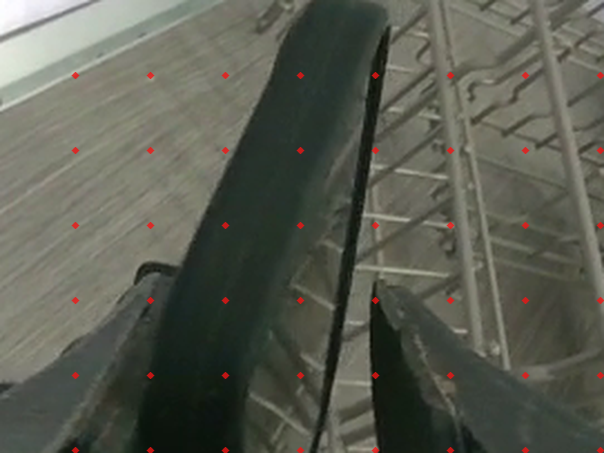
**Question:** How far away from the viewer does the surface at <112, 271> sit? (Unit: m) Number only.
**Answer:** 0.40

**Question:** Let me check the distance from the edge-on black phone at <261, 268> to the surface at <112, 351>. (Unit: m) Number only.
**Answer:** 0.02

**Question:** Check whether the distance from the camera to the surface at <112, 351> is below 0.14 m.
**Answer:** yep

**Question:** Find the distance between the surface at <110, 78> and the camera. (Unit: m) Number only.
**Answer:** 0.44

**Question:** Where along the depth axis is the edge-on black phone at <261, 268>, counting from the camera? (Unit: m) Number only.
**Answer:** 0.10

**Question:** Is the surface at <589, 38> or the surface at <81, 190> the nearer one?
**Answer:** surface at <81, 190>

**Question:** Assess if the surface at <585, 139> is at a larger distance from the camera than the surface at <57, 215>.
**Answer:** yep

